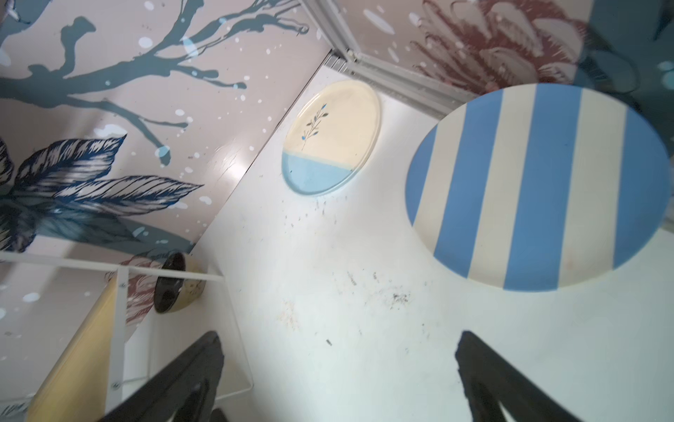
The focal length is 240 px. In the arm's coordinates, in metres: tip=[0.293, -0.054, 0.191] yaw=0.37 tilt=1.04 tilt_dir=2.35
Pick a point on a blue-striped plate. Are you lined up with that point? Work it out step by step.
Blue-striped plate: at (537, 189)
Spot straight below the gripper: (440, 338)
Gap right in the picture ≈ 0.109 m
Gap up in the picture ≈ 0.117 m
Picture right, in the arm's axes = (cos(yaw), sin(yaw)) = (cos(0.37), sin(0.37)) = (0.932, 0.362)
Picture up, in the arm's axes = (-sin(yaw), cos(yaw)) = (-0.362, 0.932)
Move = gap right × picture right + gap up × picture up = 0.109 × (0.932, 0.362) + 0.117 × (-0.362, 0.932) = (0.059, 0.149) m
Target = tip + move = (0.293, -0.054) + (0.059, 0.149) = (0.352, 0.095) m
Distance to move = √(0.059² + 0.149²) = 0.160 m
Lined up (within 0.02 m)? 0.160 ≥ 0.02, so no
